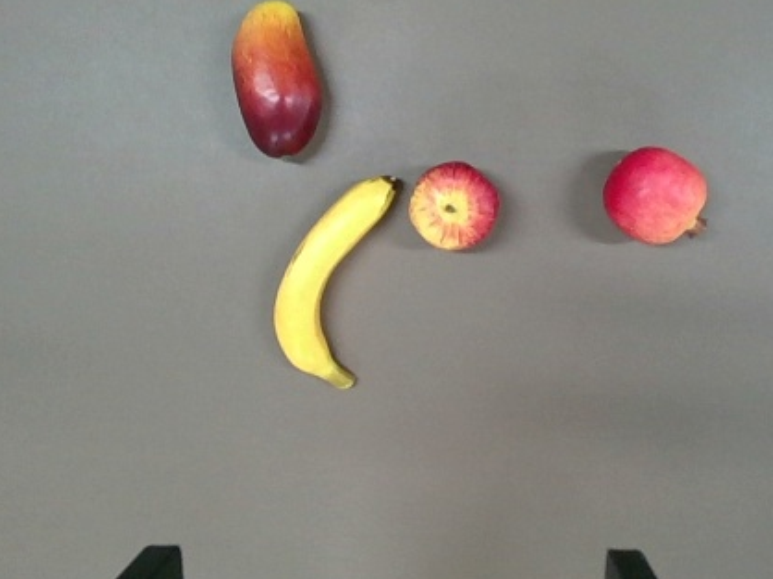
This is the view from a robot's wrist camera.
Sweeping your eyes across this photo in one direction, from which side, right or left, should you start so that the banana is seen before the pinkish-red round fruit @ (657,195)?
left

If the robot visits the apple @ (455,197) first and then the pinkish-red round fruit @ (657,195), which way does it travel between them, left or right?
right

